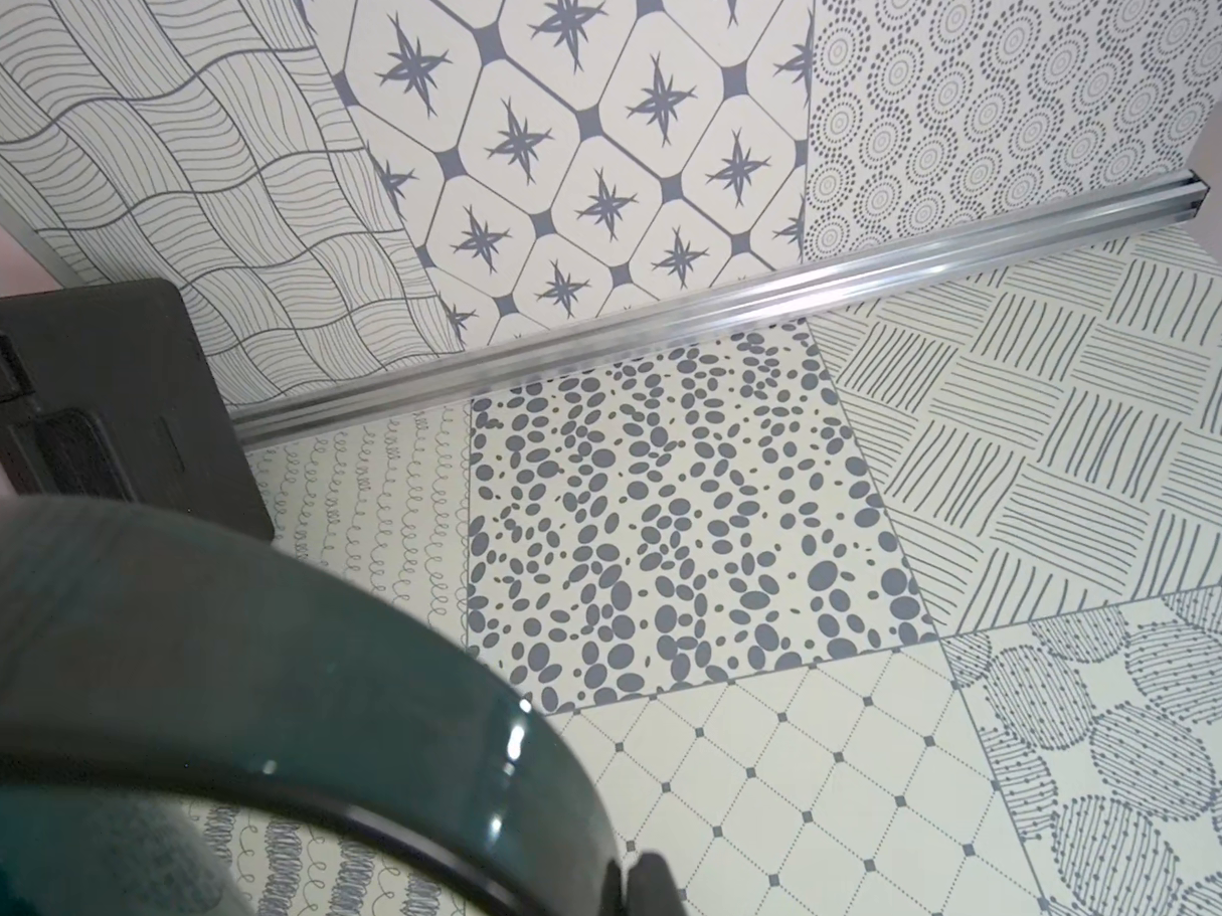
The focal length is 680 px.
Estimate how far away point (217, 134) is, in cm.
49.5
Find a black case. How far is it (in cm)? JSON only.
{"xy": [69, 374], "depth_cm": 44.9}
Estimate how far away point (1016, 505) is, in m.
0.497
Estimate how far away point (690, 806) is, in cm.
44.1
